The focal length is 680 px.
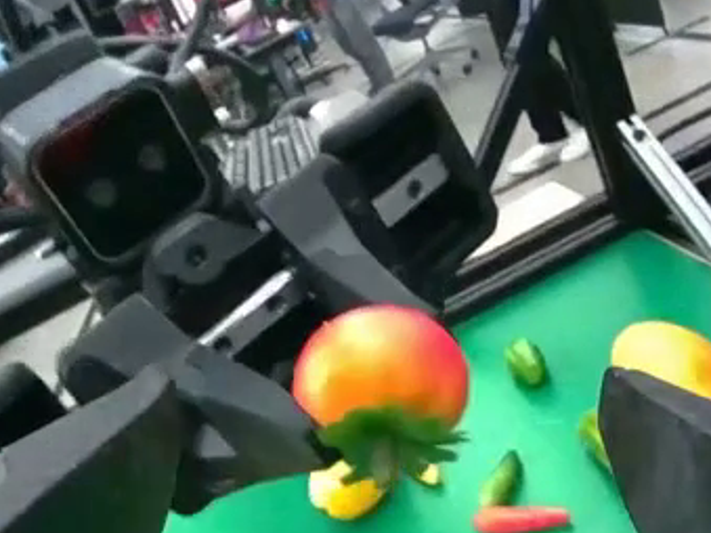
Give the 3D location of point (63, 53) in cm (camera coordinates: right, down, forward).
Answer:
(-9.7, -7.0, 22.2)

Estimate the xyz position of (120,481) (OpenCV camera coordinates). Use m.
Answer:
(-0.029, 0.026, 0.081)

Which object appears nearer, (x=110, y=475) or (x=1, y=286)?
(x=110, y=475)

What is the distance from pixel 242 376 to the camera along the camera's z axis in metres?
0.145

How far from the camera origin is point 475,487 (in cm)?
45.2

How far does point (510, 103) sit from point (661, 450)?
53.5 centimetres

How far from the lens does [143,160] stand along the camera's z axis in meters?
0.198

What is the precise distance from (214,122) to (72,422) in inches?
5.79

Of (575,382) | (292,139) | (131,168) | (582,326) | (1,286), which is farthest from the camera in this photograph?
(292,139)

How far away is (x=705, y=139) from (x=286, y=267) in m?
0.604

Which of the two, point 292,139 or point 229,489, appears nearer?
point 229,489

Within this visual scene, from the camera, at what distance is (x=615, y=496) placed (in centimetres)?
40.0

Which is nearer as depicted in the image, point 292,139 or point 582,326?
point 582,326

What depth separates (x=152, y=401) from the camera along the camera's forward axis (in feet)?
0.295

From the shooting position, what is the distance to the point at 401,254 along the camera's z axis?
22.7 centimetres

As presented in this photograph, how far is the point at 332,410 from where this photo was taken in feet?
0.411

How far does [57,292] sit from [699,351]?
815 mm

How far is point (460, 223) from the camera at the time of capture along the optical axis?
0.780ft

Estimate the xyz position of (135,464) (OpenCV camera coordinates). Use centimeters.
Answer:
(-2.8, 2.5, 8.5)

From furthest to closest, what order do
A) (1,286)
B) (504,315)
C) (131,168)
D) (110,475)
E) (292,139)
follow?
(292,139) → (1,286) → (504,315) → (131,168) → (110,475)

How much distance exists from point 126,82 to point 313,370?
0.109 m

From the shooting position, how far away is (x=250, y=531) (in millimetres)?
508
